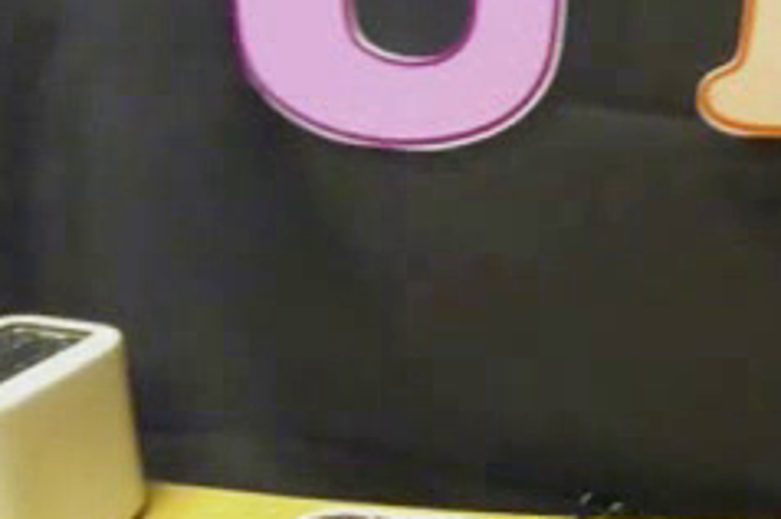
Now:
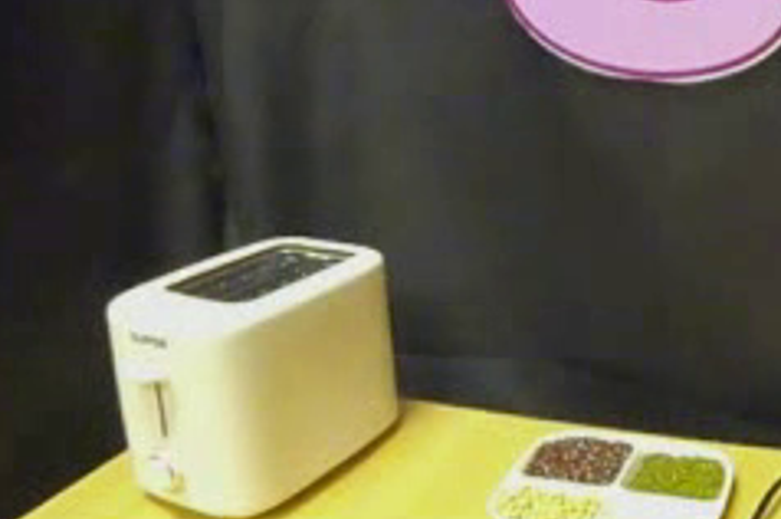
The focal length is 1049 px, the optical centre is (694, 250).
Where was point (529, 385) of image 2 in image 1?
[272, 462]
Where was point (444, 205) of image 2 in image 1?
[170, 277]
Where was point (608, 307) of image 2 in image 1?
[347, 378]
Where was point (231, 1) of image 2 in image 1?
out of view
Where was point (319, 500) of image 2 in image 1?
out of view
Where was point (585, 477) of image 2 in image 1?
out of view
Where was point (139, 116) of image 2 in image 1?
out of view
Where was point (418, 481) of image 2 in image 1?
out of view
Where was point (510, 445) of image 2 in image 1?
out of view
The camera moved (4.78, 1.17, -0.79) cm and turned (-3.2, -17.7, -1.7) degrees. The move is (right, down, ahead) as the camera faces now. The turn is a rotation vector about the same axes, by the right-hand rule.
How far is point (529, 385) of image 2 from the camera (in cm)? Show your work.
In image 1: (272, 462)
Lens distortion: too large to triangulate
Estimated depth ≈ 87.7 cm
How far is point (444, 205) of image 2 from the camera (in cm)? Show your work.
In image 1: (170, 277)
Lens distortion: too large to triangulate
Estimated depth ≈ 85.9 cm
